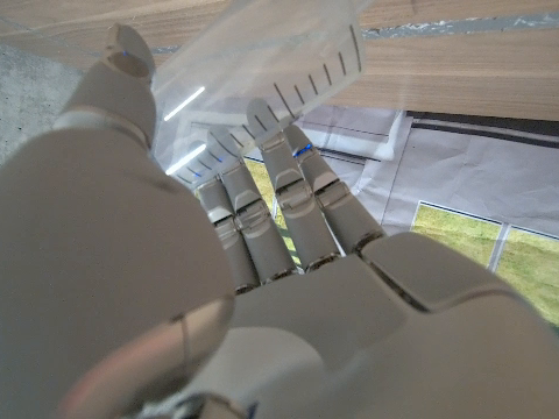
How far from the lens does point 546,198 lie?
1.197 feet

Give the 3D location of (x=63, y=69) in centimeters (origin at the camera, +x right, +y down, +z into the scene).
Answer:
(-51.4, -30.6, 61.9)

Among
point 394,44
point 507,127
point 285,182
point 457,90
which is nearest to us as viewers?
point 285,182

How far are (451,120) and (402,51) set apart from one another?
229mm

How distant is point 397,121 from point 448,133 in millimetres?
80

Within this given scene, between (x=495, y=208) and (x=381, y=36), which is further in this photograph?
(x=495, y=208)

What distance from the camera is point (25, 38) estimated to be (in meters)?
0.46

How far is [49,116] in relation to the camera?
2.016ft

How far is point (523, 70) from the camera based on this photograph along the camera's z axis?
0.24 m

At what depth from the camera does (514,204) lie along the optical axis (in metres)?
0.38

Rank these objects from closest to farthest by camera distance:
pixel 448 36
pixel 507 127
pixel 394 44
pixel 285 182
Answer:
pixel 285 182 < pixel 448 36 < pixel 394 44 < pixel 507 127

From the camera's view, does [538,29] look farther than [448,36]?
No

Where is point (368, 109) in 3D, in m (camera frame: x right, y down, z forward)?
(0.162, -0.166, 0.480)

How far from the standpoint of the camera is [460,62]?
9.73 inches

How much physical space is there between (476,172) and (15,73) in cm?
89.8

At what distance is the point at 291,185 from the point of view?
0.12 m

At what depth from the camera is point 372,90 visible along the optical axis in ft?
1.24

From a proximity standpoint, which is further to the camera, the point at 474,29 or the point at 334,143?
the point at 334,143

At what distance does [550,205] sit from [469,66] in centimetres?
24.9

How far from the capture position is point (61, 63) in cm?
60.3

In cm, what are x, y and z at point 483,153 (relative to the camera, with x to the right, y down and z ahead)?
(30.7, -7.8, 39.8)

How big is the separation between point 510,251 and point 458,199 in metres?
0.09

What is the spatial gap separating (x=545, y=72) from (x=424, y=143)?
0.658ft
